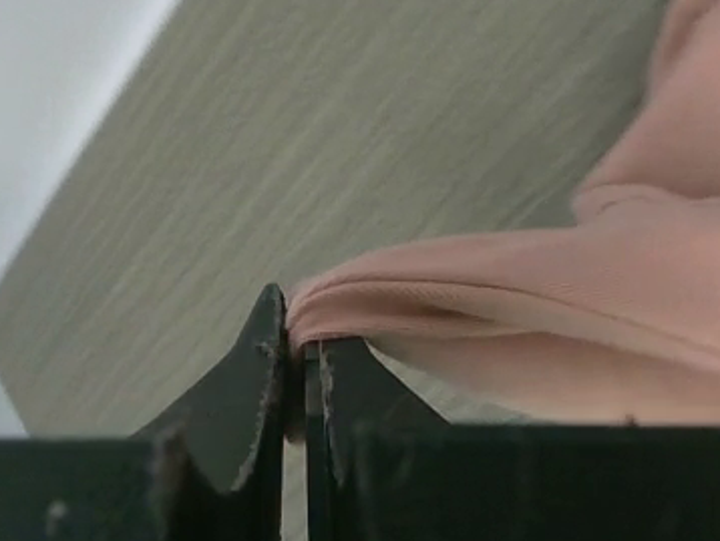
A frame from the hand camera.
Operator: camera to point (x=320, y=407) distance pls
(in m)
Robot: 0.092m
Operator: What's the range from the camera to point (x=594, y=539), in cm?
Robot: 3.3cm
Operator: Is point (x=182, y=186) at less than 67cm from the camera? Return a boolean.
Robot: true
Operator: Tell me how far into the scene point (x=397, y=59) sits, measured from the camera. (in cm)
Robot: 35.1cm
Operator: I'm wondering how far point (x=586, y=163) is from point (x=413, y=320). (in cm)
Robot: 19.6cm
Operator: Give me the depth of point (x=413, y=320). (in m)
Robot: 0.141m
